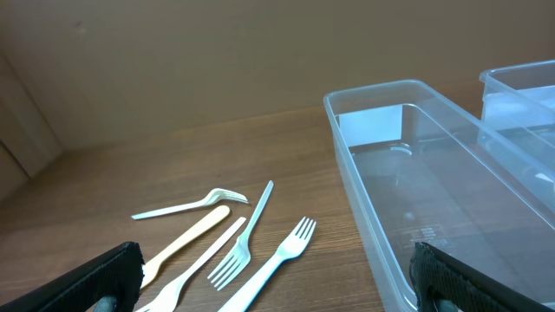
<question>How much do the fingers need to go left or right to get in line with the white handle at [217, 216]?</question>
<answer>About 7.9 cm left.</answer>
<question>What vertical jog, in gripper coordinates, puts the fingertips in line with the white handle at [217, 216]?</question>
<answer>You'd move 15.7 cm down.</answer>
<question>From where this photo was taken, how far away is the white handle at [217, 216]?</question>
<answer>36.5 cm.</answer>
